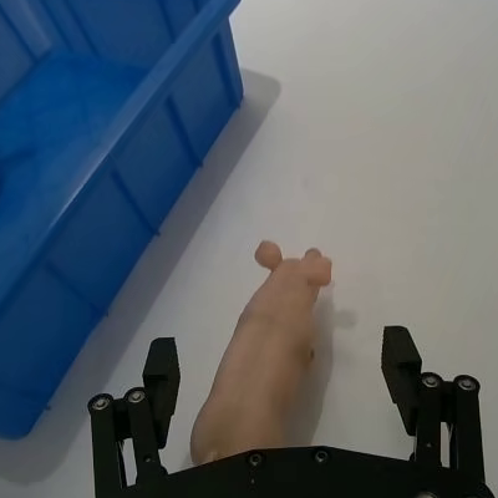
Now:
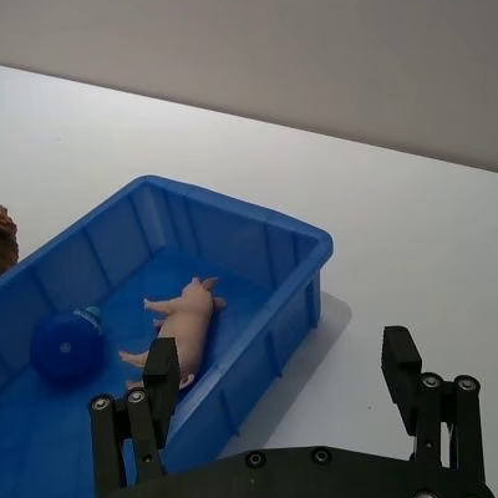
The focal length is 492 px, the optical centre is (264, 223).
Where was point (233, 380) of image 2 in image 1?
[131, 164]
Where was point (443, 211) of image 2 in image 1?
out of view
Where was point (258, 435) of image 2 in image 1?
[179, 235]
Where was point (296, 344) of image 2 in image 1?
[218, 128]
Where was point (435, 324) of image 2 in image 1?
[378, 84]
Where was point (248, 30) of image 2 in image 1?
out of view
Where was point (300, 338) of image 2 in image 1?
[221, 120]
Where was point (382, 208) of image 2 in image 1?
out of view
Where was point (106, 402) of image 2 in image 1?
on the gripper
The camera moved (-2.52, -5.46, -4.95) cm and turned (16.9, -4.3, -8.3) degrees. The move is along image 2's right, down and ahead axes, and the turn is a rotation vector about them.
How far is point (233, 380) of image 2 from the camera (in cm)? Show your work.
Same point in image 1: (131, 164)
Lens distortion: small
With the camera's turn undone = (131, 164) rotated by (-16.9, 4.3, 8.3) degrees = (169, 294)
Disparity in y = 294 − 380 = -86 px
Pixels from centre = 294 − 223 = 71 px
Depth = (focal length × move down − pixels from centre × move ahead) ÷ disparity = (492 × (-5.46) − 71 × (-4.95)) ÷ (-86) = (-2686.32 − (-351.45)) ÷ (-86) = -2334.87 ÷ (-86) = 27.1 cm
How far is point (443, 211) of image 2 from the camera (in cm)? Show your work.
Same point in image 1: out of view, so can't triangulate
Estimated depth ≈ 43.7 cm
